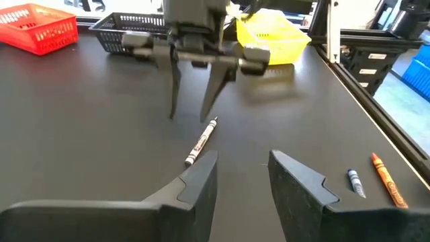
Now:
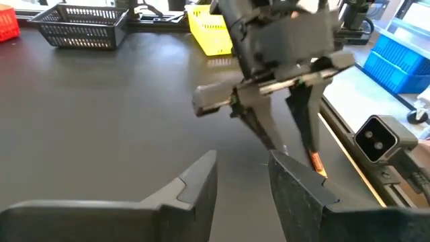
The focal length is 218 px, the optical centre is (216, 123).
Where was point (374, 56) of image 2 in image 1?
[417, 65]
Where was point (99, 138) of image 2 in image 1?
[159, 149]
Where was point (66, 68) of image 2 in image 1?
[120, 75]
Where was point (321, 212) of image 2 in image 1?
on the gripper
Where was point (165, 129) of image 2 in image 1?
[223, 143]
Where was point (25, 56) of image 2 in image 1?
[83, 61]
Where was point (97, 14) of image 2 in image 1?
[146, 21]
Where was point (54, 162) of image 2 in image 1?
[118, 172]
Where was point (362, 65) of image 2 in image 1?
[401, 74]
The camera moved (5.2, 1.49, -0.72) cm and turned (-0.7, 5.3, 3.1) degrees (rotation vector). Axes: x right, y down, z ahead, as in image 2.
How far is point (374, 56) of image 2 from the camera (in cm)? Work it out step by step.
Same point in image 1: (417, 65)
Lens distortion: small
Without the rotation = (417, 65) rotated by (0.7, -5.3, -3.1) degrees = (380, 57)
Disparity in x = 380 - 374 = 6 px, too small to triangulate
Depth ≈ 231.5 cm
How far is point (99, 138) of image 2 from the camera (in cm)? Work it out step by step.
Same point in image 1: (159, 149)
Lens distortion: small
Without the rotation = (159, 149) rotated by (0.7, -5.3, -3.1) degrees = (138, 151)
Disparity in x = 138 - 99 = 39 px
Pixels from centre = 138 - 216 = -78 px
Depth = (focal length * move right - pixels from centre * move ahead) / disparity = (218 * 5.2 - (-78) * (-0.72)) / 39 = (1133.6 - 56.16) / 39 = 1077.44 / 39 = 27.6 cm
